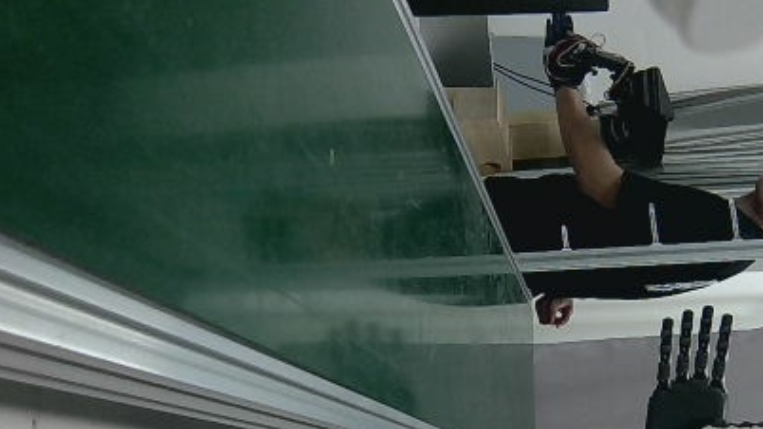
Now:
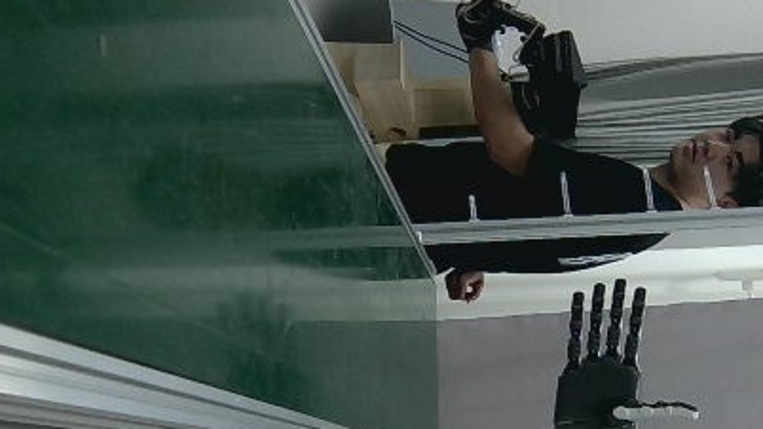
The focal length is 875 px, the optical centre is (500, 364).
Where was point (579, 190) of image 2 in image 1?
[667, 220]
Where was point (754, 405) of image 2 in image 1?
out of view
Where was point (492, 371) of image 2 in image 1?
[583, 391]
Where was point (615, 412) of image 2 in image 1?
out of view
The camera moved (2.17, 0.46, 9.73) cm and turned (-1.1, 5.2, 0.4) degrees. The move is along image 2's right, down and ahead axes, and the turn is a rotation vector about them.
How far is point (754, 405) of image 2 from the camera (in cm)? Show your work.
Match in image 1: out of view, so can't triangulate
Depth ≈ 152.2 cm
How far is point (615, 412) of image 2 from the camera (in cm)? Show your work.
Match in image 1: out of view, so can't triangulate
Depth ≈ 116.4 cm
